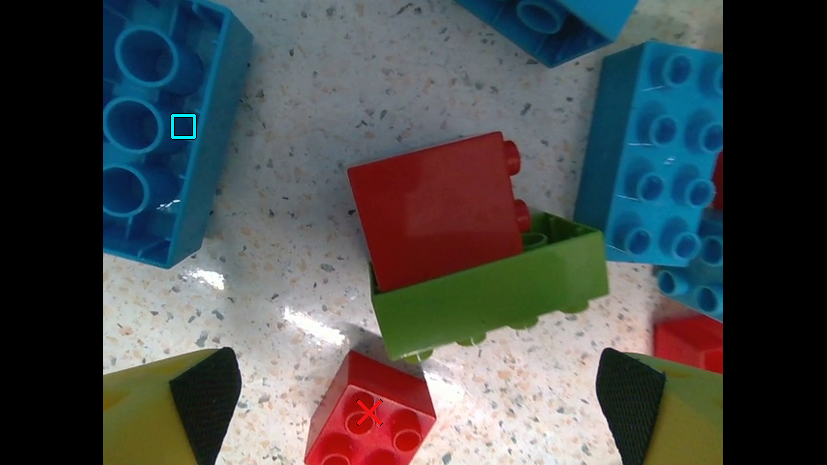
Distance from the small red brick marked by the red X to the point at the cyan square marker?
9.4 cm
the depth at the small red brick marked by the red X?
11.2 cm
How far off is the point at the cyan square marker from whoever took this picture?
9.7 cm
